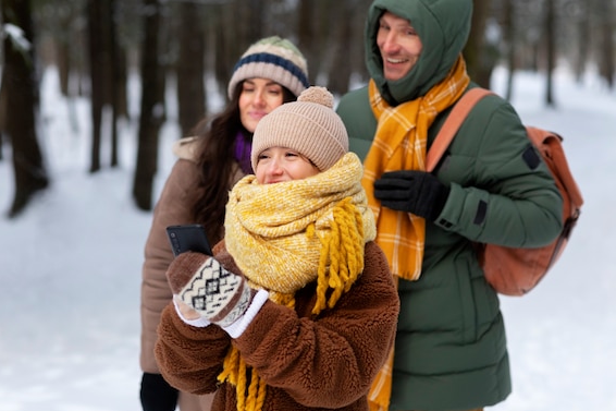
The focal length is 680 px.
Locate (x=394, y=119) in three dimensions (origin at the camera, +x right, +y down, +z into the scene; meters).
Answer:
(0.34, -0.34, 2.66)

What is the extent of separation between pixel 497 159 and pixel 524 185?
0.14m

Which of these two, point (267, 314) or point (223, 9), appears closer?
point (267, 314)

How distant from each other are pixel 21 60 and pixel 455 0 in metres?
8.12

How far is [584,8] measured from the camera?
3393 centimetres

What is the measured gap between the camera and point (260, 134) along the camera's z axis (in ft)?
6.26

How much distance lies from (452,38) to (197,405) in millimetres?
1764

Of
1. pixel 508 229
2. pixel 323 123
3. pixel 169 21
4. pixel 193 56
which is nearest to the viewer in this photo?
pixel 323 123

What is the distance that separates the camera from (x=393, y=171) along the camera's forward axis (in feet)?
8.35

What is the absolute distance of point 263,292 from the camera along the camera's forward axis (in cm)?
161

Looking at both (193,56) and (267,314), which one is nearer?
(267,314)

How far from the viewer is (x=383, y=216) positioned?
2614 millimetres

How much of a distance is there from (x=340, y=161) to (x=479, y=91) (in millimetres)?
1067

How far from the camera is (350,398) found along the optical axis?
1.69 metres

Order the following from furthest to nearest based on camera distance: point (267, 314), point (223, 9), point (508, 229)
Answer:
point (223, 9), point (508, 229), point (267, 314)

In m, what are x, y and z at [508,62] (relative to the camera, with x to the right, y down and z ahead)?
(6.80, -4.83, 23.09)

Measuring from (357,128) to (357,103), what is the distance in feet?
0.40

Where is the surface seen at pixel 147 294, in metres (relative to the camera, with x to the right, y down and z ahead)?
(-0.67, 0.37, 2.83)

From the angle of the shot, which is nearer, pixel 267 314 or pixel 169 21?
pixel 267 314

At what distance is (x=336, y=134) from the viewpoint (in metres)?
1.92

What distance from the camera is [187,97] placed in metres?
12.5

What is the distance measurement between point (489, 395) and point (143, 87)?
883cm

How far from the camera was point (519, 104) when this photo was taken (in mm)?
25825
